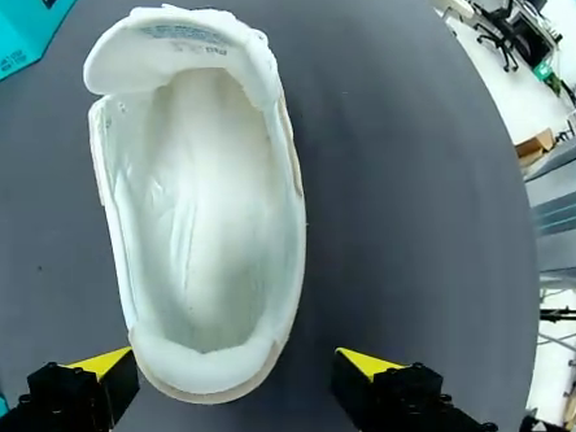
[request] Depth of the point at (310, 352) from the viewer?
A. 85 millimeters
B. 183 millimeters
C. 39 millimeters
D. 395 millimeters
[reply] B
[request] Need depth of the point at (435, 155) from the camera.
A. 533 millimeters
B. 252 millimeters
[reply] B
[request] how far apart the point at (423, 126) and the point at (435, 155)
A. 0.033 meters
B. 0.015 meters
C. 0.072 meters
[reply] A
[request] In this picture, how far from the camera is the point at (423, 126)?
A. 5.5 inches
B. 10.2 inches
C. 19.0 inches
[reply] B
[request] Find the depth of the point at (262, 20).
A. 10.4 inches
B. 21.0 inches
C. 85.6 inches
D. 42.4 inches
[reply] A
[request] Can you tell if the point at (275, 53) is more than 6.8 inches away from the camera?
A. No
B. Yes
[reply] B
